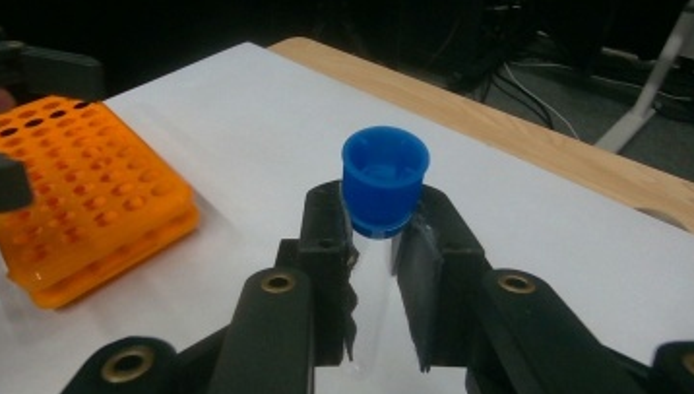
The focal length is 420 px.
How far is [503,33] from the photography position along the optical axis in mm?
1784

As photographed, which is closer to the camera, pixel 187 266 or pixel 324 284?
pixel 324 284

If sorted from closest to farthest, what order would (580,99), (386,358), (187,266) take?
(386,358) → (187,266) → (580,99)

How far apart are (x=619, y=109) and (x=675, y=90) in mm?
260

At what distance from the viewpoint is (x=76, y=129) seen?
1.237 feet

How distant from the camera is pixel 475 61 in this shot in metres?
1.684

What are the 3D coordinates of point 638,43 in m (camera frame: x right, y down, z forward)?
(1.244, -0.655, 1.833)

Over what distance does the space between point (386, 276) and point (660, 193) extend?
1.353 ft

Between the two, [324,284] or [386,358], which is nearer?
[324,284]

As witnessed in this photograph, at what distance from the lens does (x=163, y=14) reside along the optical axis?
3.392ft

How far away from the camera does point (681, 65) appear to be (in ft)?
5.709

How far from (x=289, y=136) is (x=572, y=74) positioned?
177.0cm

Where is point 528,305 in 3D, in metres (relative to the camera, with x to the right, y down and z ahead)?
(0.027, 0.016, 0.064)

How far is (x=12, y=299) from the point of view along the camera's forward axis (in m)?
0.298

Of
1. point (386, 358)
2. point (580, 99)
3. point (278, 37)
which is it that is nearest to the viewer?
point (386, 358)

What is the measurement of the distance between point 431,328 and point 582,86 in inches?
77.62

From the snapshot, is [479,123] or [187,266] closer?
[187,266]

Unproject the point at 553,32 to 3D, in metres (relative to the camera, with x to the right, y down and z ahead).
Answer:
(0.886, -0.710, 1.835)

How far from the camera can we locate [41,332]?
0.279 meters

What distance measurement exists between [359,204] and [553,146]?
1.425 feet

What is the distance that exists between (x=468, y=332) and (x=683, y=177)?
5.260 feet

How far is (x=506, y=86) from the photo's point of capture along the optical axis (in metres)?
1.769

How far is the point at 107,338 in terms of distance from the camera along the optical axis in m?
0.275
